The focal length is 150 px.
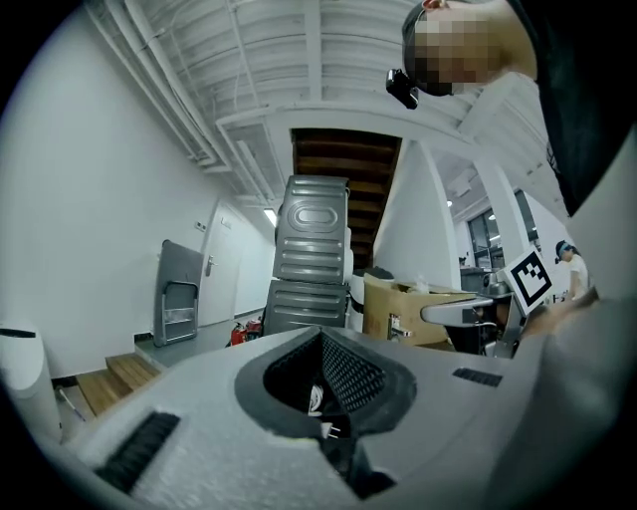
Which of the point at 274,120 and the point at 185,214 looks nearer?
the point at 274,120

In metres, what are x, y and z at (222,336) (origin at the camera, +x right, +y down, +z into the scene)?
(-1.388, 1.196, 1.777)

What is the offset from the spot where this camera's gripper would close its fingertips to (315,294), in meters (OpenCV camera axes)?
(-0.034, 0.210, 0.827)

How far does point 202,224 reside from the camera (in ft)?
6.182

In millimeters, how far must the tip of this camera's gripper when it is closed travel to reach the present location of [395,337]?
667

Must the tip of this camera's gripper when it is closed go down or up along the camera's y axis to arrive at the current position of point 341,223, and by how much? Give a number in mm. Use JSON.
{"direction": "up", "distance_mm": 263}

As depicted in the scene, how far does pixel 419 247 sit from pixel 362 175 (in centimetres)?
114.1

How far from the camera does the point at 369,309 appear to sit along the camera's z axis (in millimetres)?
957

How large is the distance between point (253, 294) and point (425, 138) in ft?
14.405

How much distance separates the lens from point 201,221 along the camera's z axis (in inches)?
73.12

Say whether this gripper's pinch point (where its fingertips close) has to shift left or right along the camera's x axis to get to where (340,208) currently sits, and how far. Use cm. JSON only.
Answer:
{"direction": "right", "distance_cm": 15.2}

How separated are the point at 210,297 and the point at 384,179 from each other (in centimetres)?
318.3

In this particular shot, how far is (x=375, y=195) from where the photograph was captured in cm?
192.6

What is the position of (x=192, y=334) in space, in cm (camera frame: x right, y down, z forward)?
(-162.3, 104.2, 144.6)

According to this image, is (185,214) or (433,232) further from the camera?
(185,214)

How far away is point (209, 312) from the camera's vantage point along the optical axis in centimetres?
204.9

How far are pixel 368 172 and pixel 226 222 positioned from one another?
2.478m

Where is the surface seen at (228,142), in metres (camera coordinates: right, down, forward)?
(-1.052, -1.282, 1.352)

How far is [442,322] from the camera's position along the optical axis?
0.160 m

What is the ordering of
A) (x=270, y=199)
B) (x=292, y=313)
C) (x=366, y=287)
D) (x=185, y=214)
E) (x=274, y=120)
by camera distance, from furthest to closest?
(x=270, y=199) > (x=185, y=214) > (x=274, y=120) > (x=366, y=287) > (x=292, y=313)

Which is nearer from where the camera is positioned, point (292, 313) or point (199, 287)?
point (292, 313)

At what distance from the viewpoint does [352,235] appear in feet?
7.868

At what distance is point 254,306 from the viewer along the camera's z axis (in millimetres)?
3674

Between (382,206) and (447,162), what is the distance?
106.2cm

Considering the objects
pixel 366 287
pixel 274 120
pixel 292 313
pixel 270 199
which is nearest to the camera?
pixel 292 313

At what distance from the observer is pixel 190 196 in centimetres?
157.4

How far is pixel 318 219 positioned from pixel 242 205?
2.600m
